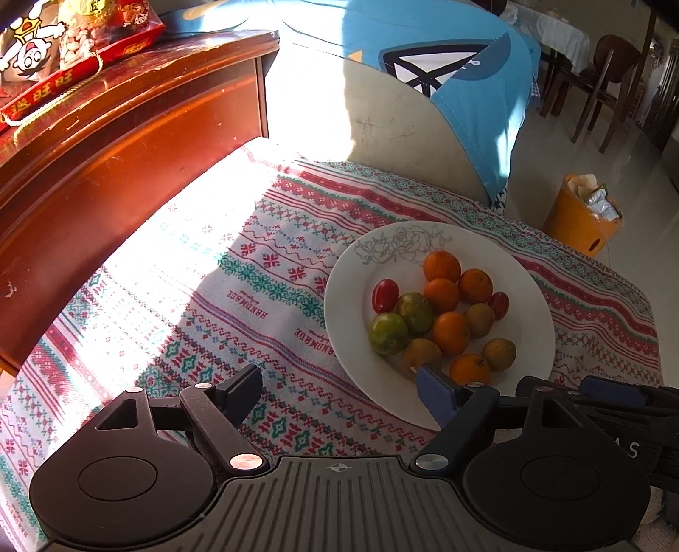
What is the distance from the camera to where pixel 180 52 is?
0.227 m

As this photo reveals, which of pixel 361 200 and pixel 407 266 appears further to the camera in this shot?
pixel 361 200

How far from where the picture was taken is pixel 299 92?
34.7 cm

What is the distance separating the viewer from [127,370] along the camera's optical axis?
206mm

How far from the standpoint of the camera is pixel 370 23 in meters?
0.240

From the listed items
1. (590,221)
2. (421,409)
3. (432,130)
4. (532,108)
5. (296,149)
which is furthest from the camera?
(532,108)

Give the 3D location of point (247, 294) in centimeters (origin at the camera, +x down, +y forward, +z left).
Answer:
(0.1, 25.7, 7.8)

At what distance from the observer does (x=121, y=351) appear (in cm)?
21.4

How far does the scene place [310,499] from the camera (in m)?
0.049

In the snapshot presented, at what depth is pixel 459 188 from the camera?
1.115ft

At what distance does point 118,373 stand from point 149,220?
0.543 ft

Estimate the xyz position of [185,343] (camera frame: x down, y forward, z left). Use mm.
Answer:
(39, 227, 122)

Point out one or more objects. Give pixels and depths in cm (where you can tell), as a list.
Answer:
- red snack bag (63, 55)
- white plate (530, 297): 25.8 cm
- red-brown wooden cabinet (106, 169): 21.6 cm
- orange (450, 333): 21.5 cm

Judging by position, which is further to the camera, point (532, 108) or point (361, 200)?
point (532, 108)

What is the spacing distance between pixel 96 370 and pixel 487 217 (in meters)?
0.418

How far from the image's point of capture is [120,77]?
190mm

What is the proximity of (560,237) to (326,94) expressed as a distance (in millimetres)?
644

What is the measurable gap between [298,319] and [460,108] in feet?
0.855
